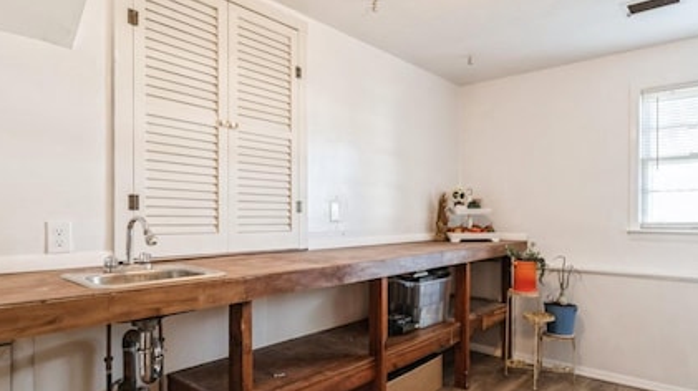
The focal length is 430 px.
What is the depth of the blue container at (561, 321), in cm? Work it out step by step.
Endpoints: (560, 303), (560, 335)
Real size ~ 24.3 cm
Size in pixels = 335 - 303 = 32 px
Distance from the camera = focal length * real size / size in pixels = 430 * 24.3 / 32 = 326.5 cm
